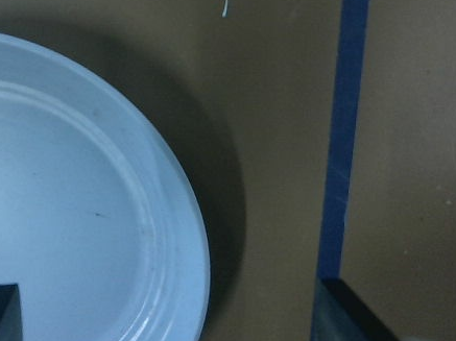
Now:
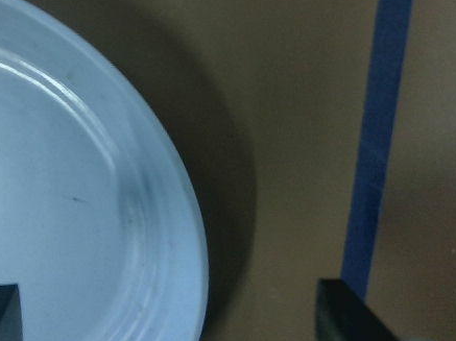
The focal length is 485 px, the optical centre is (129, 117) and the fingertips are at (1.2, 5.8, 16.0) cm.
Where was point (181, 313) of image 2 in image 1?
[186, 308]
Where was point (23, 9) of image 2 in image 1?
[59, 61]
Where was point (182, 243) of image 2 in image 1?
[187, 249]
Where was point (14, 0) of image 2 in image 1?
[52, 54]
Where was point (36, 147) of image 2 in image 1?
[65, 171]
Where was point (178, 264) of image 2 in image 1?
[184, 268]
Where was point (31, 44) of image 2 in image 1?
[65, 88]
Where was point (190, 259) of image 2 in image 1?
[194, 262]
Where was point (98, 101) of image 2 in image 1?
[119, 134]
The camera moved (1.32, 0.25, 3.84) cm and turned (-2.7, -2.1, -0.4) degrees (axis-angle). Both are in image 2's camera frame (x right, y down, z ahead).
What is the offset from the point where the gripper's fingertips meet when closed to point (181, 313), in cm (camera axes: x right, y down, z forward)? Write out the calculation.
Same point in image 1: (186, 308)
Lens distortion: small
With the camera's turn undone = (186, 308) rotated by (2.7, 2.1, 0.4) degrees = (202, 283)
Shift in y = 283 − 313 = -30 px
Pixels from centre = 283 − 117 = 166 px
Depth = (focal length × move down − pixels from centre × move ahead) ÷ shift = (485 × 0.25 − 166 × 3.84) ÷ (-30) = (121.25 − 637.44) ÷ (-30) = -516.19 ÷ (-30) = 17.2 cm
Right of the camera = (x − centre x) × depth ÷ focal length = (181 − 129) × 17.2 ÷ 485 = 1.8 cm
Down from the camera = (y − centre y) × depth ÷ focal length = (313 − 117) × 17.2 ÷ 485 = 7.0 cm
Offset = (right, down, depth) − fingertips = (1.8, 7.0, 17.2) − (1.2, 5.8, 16.0) = (0.6, 1.2, 1.2) cm
Between the fingers? maybe
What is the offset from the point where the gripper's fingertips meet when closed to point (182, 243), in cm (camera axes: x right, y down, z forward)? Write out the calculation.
Same point in image 1: (187, 249)
Lens distortion: small
With the camera's turn undone = (187, 249) rotated by (2.7, 2.1, 0.4) degrees = (203, 226)
Shift in x = 203 − 182 = 21 px
Pixels from centre = 203 − 129 = 74 px
Depth = (focal length × move right − pixels from centre × move ahead) ÷ shift = (485 × 1.32 − 74 × 3.84) ÷ 21 = (640.2 − 284.16) ÷ 21 = 356.04 ÷ 21 = 17.0 cm
Right of the camera = (x − centre x) × depth ÷ focal length = (182 − 129) × 17.0 ÷ 485 = 1.9 cm
Down from the camera = (y − centre y) × depth ÷ focal length = (243 − 117) × 17.0 ÷ 485 = 4.4 cm
Offset = (right, down, depth) − fingertips = (1.9, 4.4, 17.0) − (1.2, 5.8, 16.0) = (0.7, -1.4, 1.0) cm
Between the fingers? maybe
